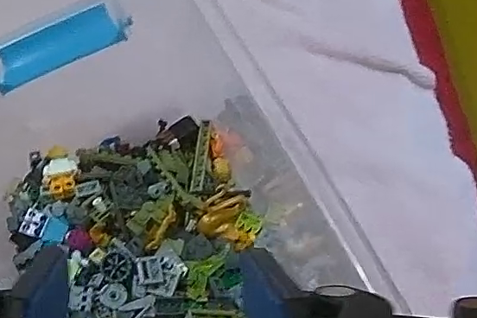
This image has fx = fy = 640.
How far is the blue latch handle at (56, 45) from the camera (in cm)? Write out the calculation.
Actual size ≈ 8.4 cm
Edges: (0, 71), (118, 17)
Apparent size = sqrt((118 - 0)^2 + (71 - 17)^2) = 130 px
Distance = focal length * actual size / apparent size = 640 * 8.4 / 130 = 41.4 cm
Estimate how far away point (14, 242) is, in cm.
41.7
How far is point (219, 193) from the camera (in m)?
0.42
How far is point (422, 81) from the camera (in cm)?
47.9
